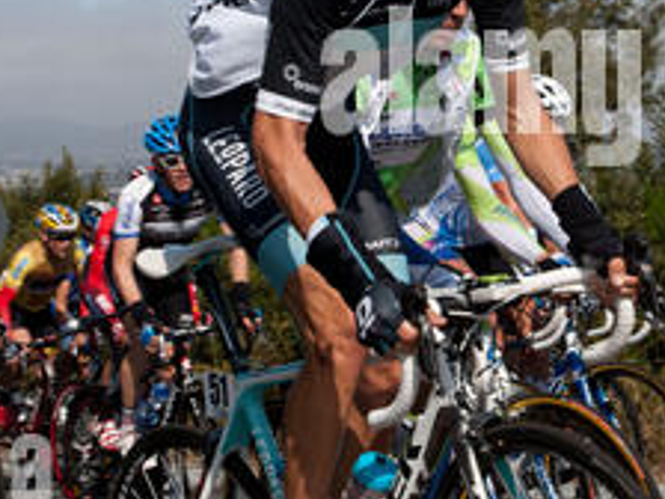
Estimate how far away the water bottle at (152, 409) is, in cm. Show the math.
Endpoints: (162, 381), (138, 431)
Physical size ~ 31.2 cm
Size in the image = sqrt((162 - 138)**2 + (431 - 381)**2) = 55 px
Focal length ~ 1570 px
Depth = focal length * physical size / size in the image = 1570 * 31.2 / 55 = 890.6 cm
